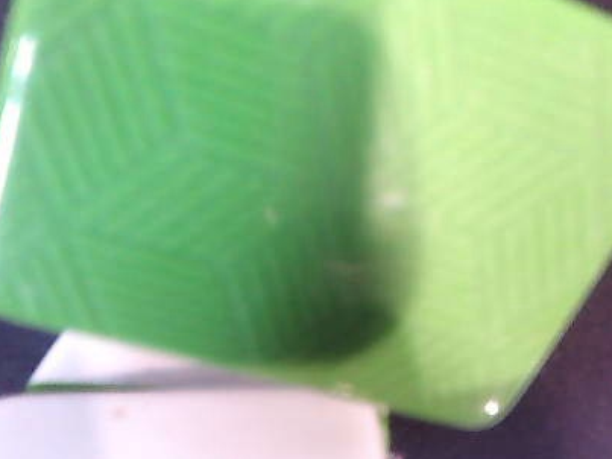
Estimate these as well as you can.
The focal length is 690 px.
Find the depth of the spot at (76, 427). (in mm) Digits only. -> 69
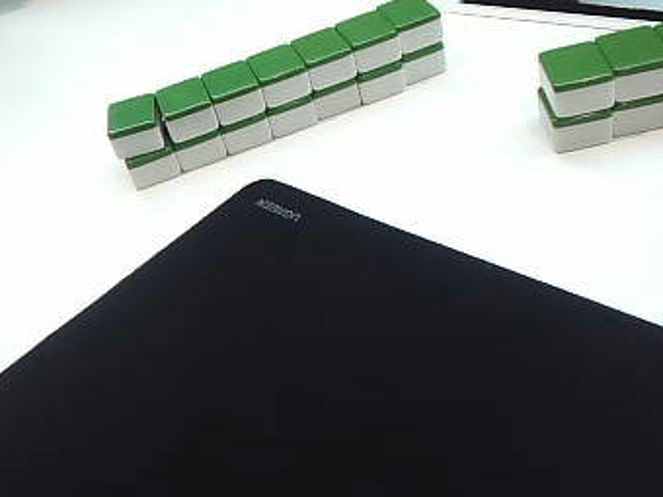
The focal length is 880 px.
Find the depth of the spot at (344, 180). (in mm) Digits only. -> 548
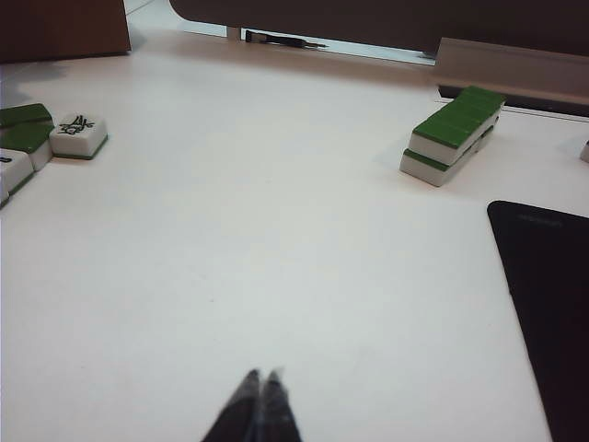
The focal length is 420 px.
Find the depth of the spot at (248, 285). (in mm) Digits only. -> 273
